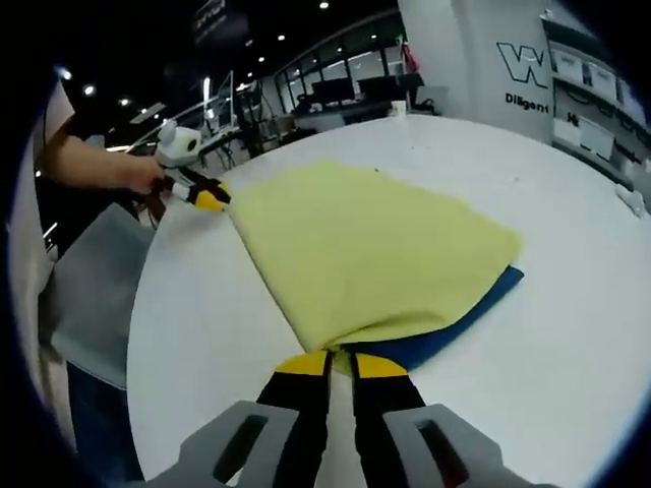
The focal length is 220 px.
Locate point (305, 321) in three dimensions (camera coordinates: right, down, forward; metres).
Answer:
(-0.022, 0.048, 0.147)

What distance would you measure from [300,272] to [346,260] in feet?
0.136

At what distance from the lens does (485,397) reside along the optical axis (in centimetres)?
8.0

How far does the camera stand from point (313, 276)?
180mm

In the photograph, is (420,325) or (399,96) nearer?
(420,325)

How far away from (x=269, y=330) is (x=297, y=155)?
0.509m

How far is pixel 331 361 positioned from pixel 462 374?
79mm

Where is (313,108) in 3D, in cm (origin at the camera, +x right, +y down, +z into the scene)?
(-29.4, -185.3, 227.0)

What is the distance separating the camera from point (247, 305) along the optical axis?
17.1 cm

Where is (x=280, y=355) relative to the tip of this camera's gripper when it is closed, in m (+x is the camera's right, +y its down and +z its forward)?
(-0.050, 0.014, 0.004)

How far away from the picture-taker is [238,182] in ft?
1.554

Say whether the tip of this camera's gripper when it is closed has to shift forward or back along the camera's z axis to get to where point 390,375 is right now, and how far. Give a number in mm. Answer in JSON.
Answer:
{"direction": "back", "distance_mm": 48}

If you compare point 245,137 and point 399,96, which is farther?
point 399,96

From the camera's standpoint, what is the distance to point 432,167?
31.4 centimetres

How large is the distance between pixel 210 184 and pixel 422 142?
0.467m

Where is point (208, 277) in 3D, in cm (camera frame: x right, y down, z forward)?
(-14.7, 2.6, 21.4)

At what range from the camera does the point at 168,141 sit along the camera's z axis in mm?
236

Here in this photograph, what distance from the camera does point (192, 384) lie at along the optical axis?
117mm

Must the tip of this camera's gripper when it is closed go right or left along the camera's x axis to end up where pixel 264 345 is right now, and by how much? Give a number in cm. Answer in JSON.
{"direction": "left", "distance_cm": 6.3}

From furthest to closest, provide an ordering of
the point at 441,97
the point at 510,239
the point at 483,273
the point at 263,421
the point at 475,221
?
the point at 441,97, the point at 475,221, the point at 510,239, the point at 483,273, the point at 263,421

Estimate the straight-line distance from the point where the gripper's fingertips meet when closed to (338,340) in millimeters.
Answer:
11

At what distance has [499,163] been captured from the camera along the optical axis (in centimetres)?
30.3

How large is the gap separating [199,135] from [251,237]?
0.767 feet

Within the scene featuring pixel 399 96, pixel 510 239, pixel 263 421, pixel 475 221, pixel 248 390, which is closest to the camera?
pixel 263 421

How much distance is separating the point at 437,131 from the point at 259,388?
71.7 centimetres

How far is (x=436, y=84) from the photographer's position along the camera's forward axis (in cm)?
164.4

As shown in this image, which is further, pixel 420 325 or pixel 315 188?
pixel 315 188
